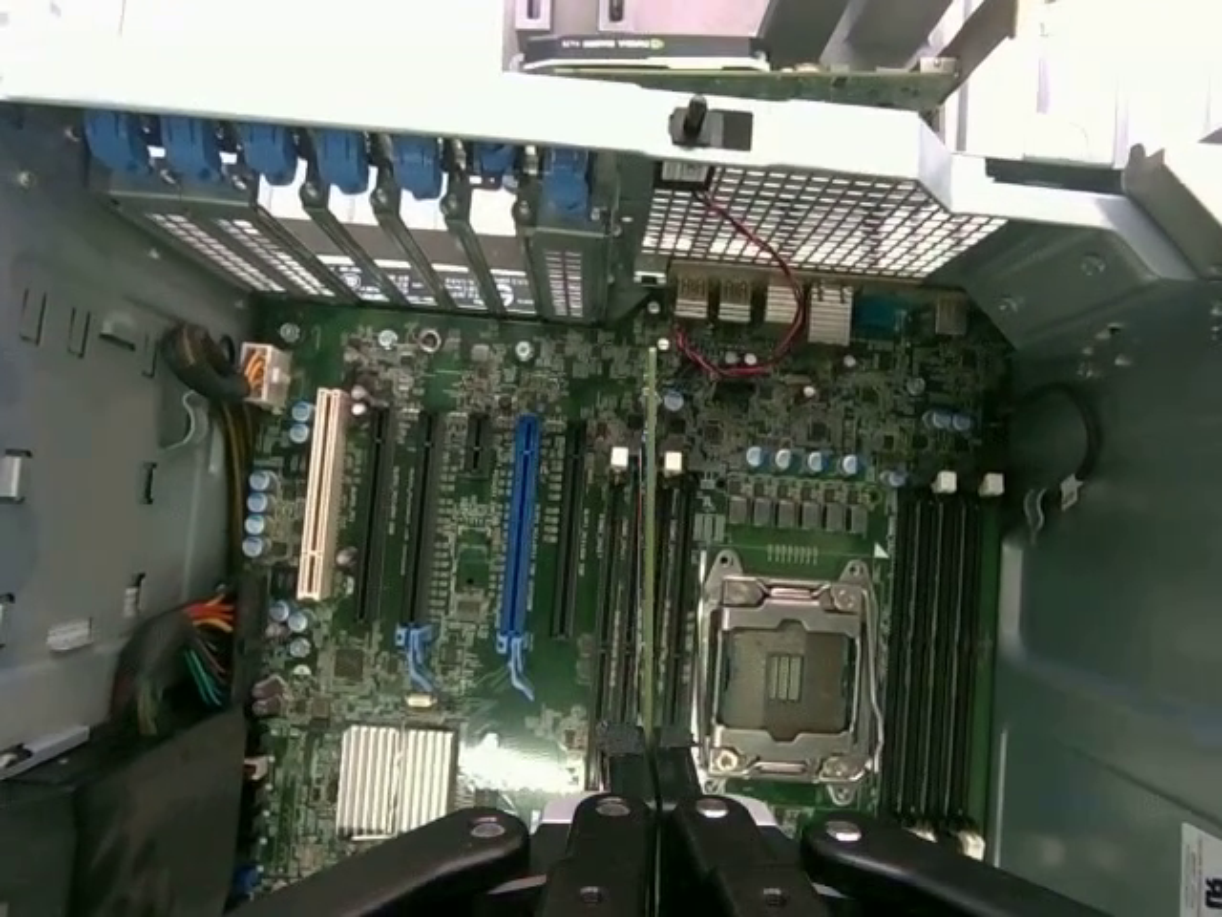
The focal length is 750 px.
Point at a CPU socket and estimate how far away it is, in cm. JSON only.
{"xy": [787, 692], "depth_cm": 31.5}
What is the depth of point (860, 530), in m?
0.320
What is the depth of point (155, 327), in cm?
25.3
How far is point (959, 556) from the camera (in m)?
0.322
